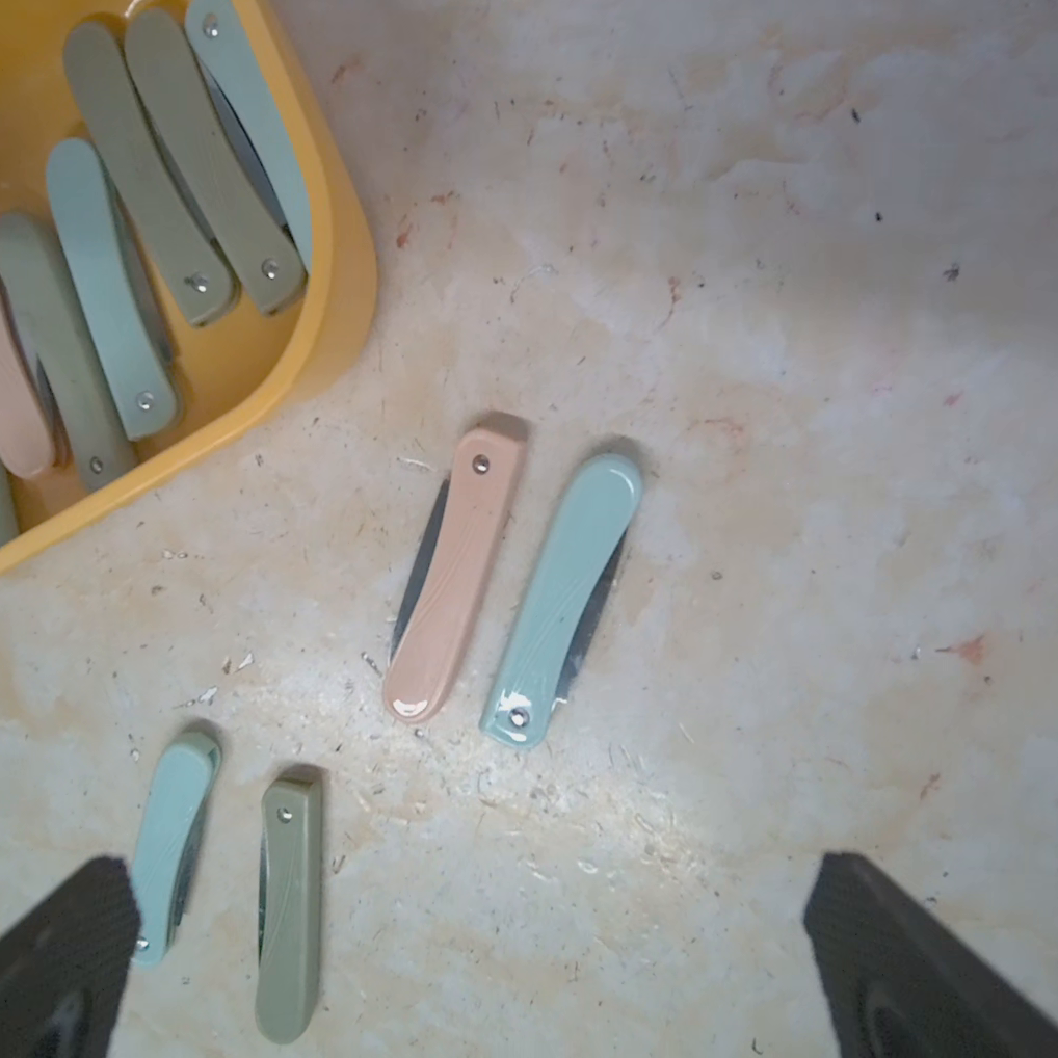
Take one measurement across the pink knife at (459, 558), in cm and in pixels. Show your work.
Real size ≈ 10.3 cm
Endpoints: (409, 722), (503, 415)
Size in pixels = √((503 - 409)² + (722 - 415)²) = 321 px
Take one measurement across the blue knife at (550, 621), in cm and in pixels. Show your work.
Real size ≈ 9.8 cm
Endpoints: (502, 741), (620, 450)
Size in pixels = √((620 - 502)² + (741 - 450)²) = 314 px
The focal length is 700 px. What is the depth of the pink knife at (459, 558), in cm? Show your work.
Distance = focal length × real size / size in pixels = 700 × 10.3 / 321 = 22.5 cm
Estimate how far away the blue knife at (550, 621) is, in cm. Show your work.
Distance = focal length × real size / size in pixels = 700 × 9.8 / 314 = 21.8 cm
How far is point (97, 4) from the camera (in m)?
0.228
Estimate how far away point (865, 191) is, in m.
0.200
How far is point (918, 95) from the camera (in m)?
0.195
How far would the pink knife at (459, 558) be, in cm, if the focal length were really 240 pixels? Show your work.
Distance = focal length × real size / size in pixels = 240 × 10.3 / 321 = 7.7 cm
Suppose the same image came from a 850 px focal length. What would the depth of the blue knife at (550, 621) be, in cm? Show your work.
Distance = focal length × real size / size in pixels = 850 × 9.8 / 314 = 26.5 cm
